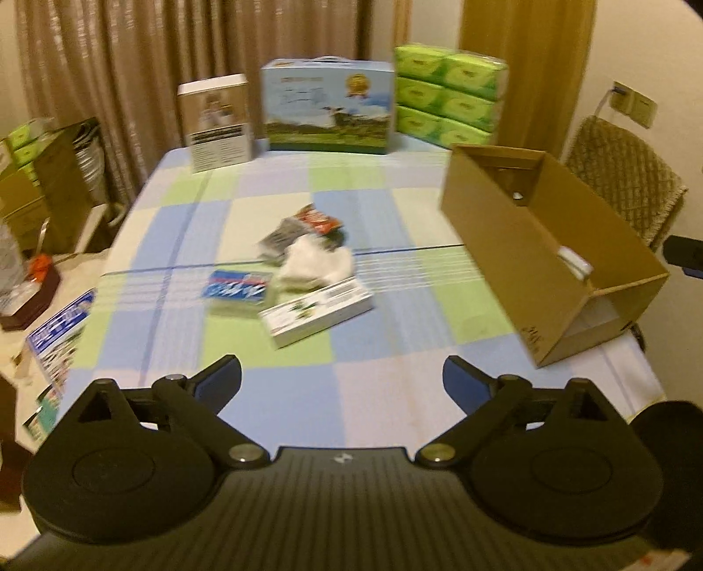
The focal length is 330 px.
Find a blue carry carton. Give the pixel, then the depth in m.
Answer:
(327, 107), 0.648 m

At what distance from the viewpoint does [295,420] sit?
303 mm

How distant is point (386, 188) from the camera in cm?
62.0

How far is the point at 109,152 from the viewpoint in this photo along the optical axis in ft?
4.182

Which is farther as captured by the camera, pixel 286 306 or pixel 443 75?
pixel 443 75

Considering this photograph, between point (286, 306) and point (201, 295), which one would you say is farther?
point (201, 295)

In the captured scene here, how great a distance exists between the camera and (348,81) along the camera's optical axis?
60.1 centimetres

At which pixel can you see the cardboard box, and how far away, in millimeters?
(509, 259), 383 millimeters

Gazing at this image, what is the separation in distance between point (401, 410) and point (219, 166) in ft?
2.012

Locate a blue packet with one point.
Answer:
[237, 286]

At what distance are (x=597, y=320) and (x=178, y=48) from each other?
5.657ft

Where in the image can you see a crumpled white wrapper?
(318, 263)

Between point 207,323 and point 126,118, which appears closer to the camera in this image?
point 207,323

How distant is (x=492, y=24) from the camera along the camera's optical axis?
60.8 centimetres

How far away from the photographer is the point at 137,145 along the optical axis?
1349 millimetres

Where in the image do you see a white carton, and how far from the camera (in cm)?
(317, 311), 37.2 cm

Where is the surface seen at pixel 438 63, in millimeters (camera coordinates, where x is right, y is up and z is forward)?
(226, 510, 632)

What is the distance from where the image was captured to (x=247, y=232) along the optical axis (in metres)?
0.512

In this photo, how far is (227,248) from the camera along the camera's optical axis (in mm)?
481

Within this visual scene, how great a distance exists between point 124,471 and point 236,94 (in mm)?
684

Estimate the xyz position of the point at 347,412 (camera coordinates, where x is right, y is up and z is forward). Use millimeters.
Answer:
(4, -134, 312)

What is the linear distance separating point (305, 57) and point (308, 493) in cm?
167.0

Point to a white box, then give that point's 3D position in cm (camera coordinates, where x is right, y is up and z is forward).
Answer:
(218, 123), at (-25.9, 32.4, 59.1)
